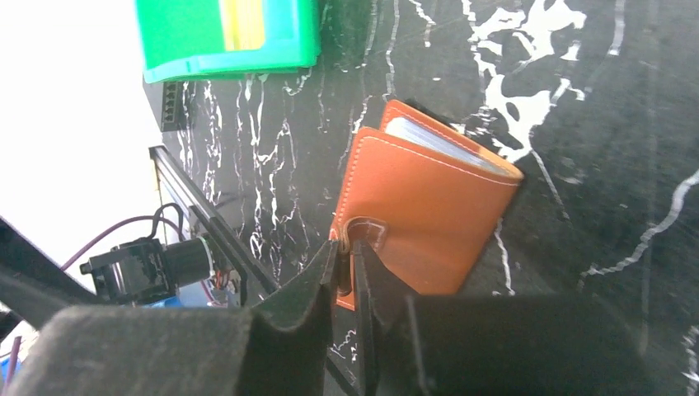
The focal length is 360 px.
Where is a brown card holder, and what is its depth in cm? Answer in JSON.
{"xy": [429, 214], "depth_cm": 15.9}
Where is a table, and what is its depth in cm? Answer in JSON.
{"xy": [618, 165], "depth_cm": 12.6}
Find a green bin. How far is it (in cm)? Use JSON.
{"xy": [181, 37], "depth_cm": 31.1}
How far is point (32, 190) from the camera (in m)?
0.616
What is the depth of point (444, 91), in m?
0.175
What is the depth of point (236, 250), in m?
0.456
